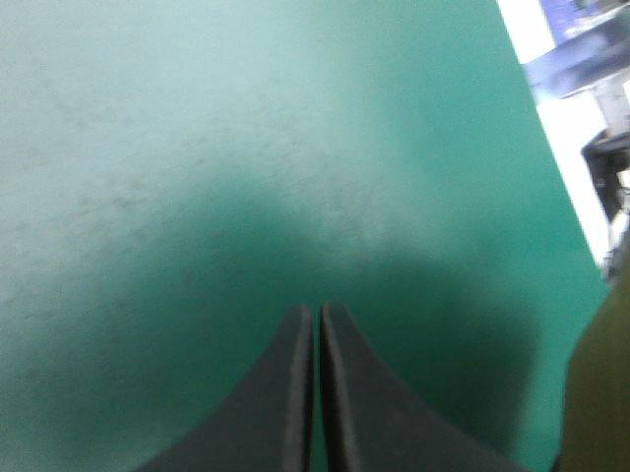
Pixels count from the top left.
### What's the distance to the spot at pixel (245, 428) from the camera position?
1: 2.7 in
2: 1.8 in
1

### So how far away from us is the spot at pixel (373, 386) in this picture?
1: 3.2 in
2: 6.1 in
1

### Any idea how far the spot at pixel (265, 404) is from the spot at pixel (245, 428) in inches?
0.3 in

